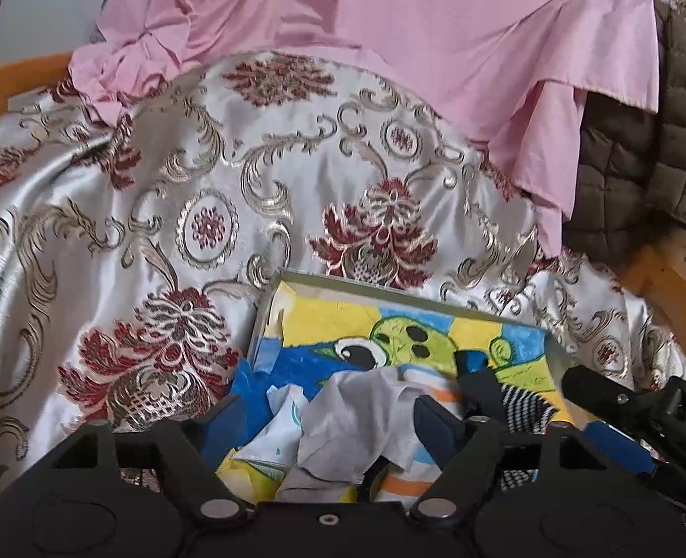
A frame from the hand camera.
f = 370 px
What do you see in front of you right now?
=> I see dark gripper parts in the foreground, a shallow box with a painted cartoon-like design holding crumpled cloths, and a shiny patterned cover with pink fabric draped behind it.
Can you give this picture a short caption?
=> A colourful box of small cloths sits against a patterned satin cover with pink fabric behind it.
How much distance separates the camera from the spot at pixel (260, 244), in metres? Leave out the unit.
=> 0.375
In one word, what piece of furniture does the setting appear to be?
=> Bed
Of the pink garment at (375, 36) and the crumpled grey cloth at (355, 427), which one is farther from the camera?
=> pink garment
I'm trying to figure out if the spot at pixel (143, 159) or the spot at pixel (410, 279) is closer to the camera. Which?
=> spot at pixel (143, 159)
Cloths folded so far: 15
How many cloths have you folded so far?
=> I have folded 15 cloths so far.
